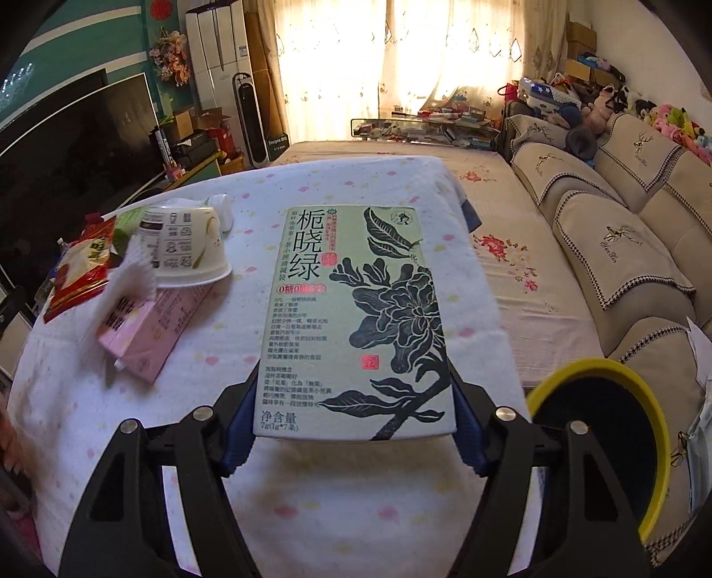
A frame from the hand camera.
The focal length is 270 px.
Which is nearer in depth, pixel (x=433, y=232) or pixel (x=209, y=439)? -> Pixel (x=209, y=439).
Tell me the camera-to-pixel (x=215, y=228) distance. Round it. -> 18 centimetres.
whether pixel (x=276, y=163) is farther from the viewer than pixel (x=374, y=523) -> Yes.
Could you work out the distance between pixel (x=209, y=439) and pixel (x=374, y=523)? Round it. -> 9 centimetres.
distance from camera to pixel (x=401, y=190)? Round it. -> 26 centimetres.
